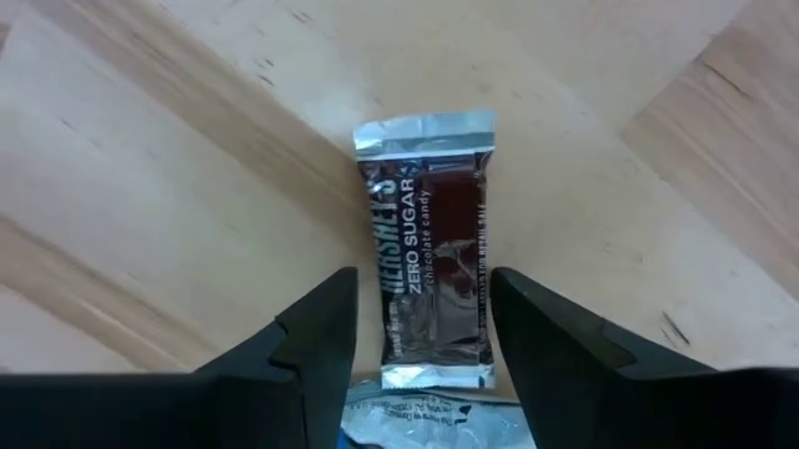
Can you tell which is nearer the fingertips, the brown candy bar at column 426, row 256 or the blue-and-white candy at column 418, row 418? Use a full sentence. -> Comparing distances from the fingertips to the brown candy bar at column 426, row 256 and to the blue-and-white candy at column 418, row 418, the shorter one belongs to the brown candy bar.
